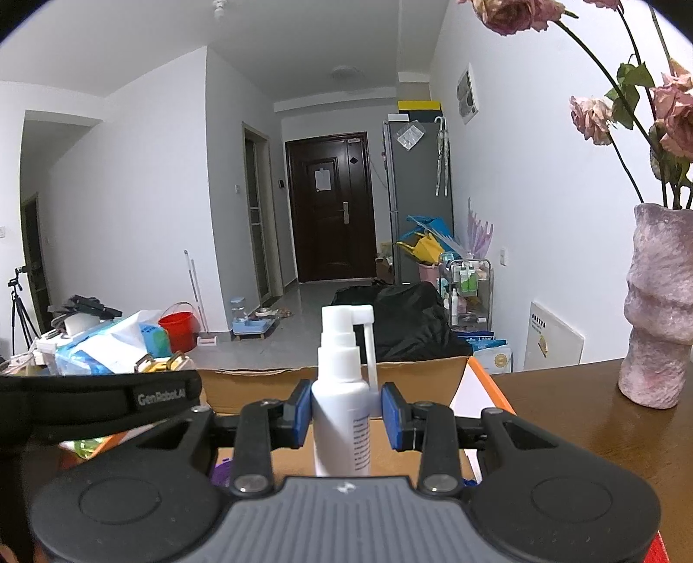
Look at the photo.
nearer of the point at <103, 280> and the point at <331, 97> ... The point at <103, 280>
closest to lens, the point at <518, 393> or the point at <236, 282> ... The point at <518, 393>
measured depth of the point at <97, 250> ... 2.5 meters
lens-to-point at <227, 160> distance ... 2.6 meters
